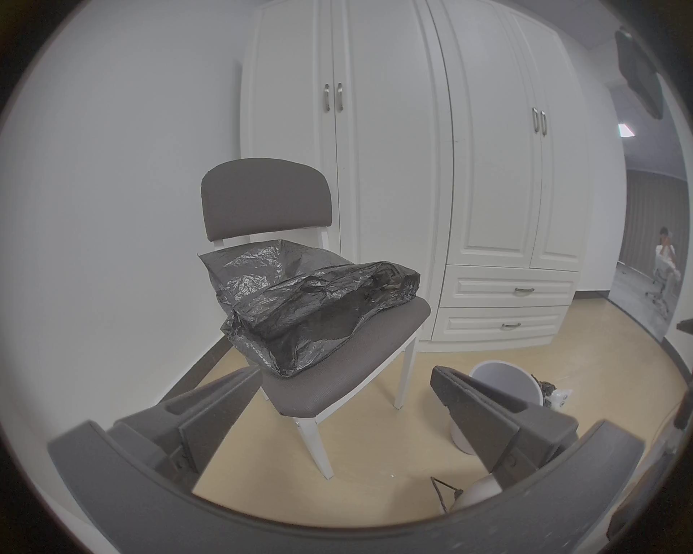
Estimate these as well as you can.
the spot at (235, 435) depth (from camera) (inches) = 18
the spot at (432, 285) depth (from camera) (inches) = 27
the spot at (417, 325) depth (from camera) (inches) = 14
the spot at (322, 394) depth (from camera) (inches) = 8
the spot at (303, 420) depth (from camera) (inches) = 8
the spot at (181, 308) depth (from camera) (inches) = 23
